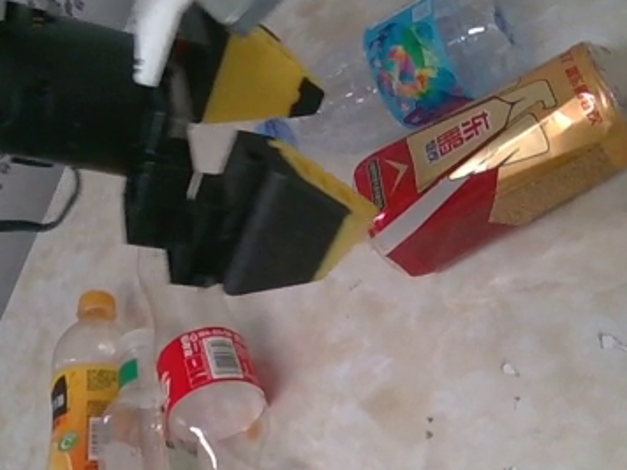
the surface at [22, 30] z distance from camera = 9.9 inches
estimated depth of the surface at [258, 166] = 9.6 inches
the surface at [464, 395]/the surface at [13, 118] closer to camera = the surface at [13, 118]
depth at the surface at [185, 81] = 10.7 inches
